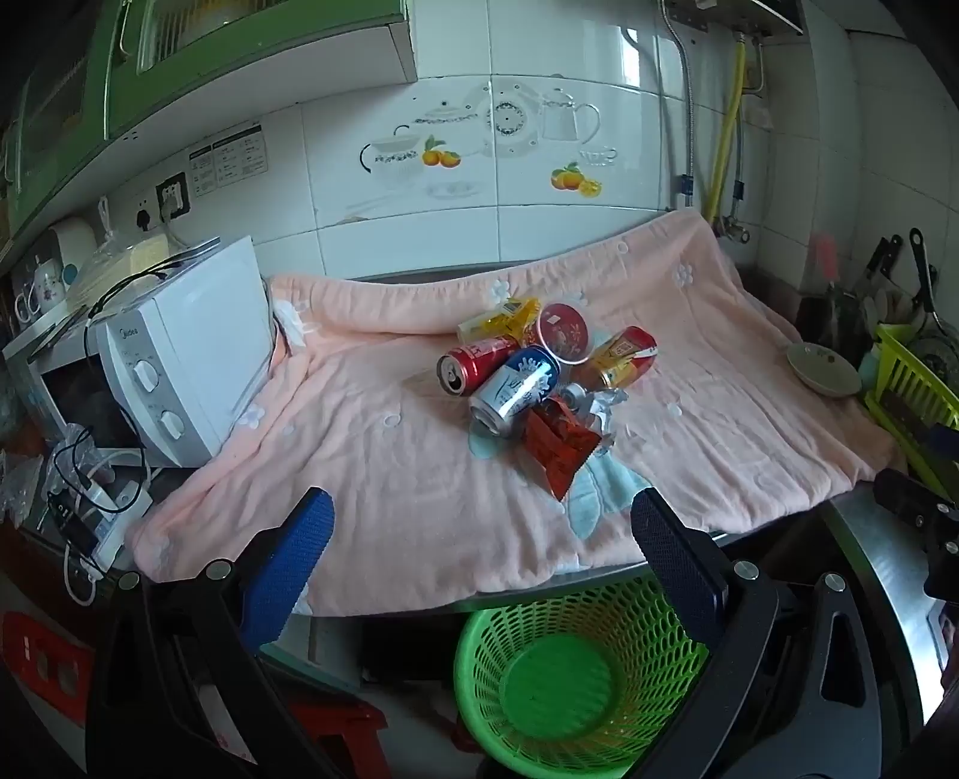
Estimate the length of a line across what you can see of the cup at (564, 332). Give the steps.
True size ~ 8.7 cm
Edges: (536, 318), (593, 347)
Size in the image = sqrt((593 - 536)**2 + (347 - 318)**2) = 64 px
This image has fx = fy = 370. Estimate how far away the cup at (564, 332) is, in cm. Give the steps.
Depth = focal length * true size / size in the image = 370 * 8.7 / 64 = 50.3 cm
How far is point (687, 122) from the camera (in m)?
0.508
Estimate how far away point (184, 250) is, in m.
0.401
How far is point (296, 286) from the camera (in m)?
0.597
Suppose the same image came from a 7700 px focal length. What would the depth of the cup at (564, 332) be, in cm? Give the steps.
Depth = focal length * true size / size in the image = 7700 * 8.7 / 64 = 1046.7 cm
